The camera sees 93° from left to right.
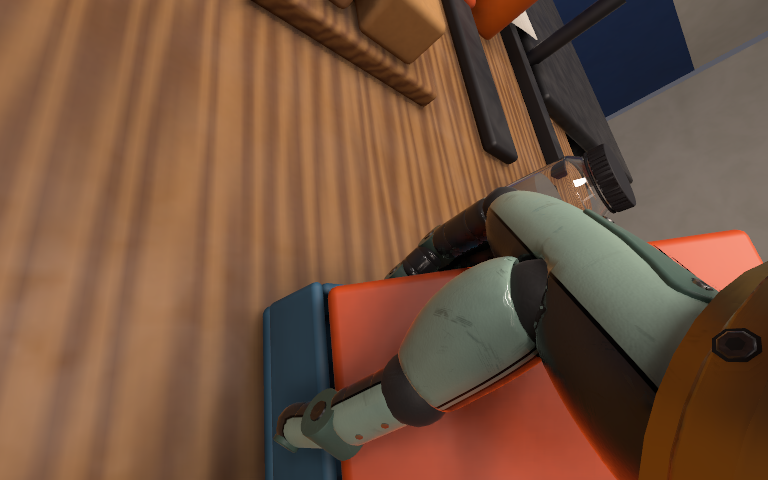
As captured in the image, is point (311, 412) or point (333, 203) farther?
point (333, 203)

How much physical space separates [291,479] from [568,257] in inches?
4.72

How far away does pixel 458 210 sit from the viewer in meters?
0.33

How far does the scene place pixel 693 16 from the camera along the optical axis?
285.2 centimetres

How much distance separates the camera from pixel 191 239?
0.16 meters

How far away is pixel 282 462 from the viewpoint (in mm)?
133

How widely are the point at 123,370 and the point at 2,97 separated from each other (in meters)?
0.11

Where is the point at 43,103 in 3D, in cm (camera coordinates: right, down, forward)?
(-12.8, -5.1, 13.7)

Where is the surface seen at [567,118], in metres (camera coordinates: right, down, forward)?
(0.364, -0.241, 0.721)

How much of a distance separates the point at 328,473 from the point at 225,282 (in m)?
0.09

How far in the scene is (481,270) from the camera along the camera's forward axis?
0.264 ft

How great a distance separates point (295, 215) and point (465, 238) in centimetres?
10.5

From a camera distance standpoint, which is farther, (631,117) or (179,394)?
(631,117)

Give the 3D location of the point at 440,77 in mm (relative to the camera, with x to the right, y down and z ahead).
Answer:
(64, -184, 412)

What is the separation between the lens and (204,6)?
20.9cm

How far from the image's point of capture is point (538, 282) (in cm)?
7.3

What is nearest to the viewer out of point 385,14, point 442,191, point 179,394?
point 179,394

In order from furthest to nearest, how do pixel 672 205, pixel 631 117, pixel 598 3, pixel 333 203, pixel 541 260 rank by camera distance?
1. pixel 631 117
2. pixel 672 205
3. pixel 598 3
4. pixel 333 203
5. pixel 541 260

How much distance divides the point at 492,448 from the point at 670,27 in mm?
4020

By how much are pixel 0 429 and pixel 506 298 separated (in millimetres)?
141

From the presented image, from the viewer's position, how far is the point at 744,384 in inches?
1.39

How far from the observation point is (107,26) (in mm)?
165

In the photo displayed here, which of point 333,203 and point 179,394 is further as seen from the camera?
point 333,203
